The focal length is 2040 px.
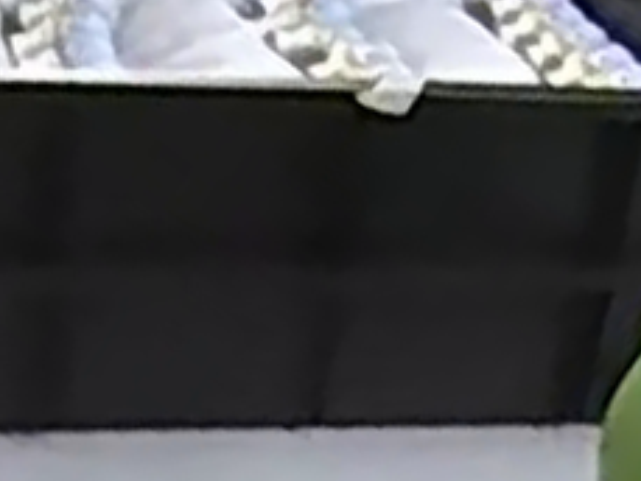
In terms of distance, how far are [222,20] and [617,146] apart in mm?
240

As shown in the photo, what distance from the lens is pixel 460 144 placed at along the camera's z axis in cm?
85.8

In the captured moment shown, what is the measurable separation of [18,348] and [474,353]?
0.204m

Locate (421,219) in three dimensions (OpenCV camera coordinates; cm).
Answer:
(4.3, -0.9, 87.1)

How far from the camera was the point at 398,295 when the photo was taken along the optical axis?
34.92 inches

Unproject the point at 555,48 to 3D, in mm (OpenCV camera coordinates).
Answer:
(120, -98, 1059)

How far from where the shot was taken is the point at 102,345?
0.862 metres

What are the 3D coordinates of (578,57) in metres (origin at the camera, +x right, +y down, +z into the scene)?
(0.130, -0.093, 1.047)

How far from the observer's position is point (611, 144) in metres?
0.881

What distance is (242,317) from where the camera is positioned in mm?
870

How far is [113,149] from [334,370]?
0.516 feet

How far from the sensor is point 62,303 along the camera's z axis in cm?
84.8

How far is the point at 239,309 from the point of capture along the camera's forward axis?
0.867m

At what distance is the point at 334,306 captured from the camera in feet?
2.883

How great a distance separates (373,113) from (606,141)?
110 mm

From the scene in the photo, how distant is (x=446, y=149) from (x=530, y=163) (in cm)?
4.0

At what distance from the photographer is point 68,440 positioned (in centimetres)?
89.3

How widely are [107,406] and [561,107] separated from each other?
232 mm
